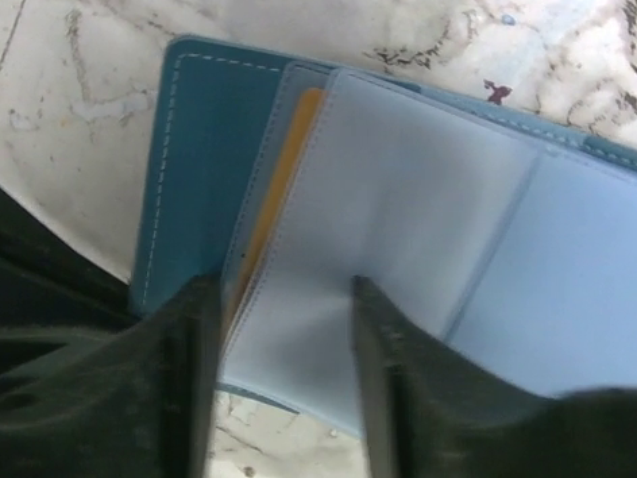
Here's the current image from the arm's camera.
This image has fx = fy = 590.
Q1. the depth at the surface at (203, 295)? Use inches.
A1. 5.0 in

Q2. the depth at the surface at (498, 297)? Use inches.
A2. 5.7 in

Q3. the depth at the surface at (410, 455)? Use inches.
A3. 2.5 in

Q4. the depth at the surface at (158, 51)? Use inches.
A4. 6.4 in

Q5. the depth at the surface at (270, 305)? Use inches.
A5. 5.8 in

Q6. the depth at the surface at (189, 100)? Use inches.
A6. 4.8 in

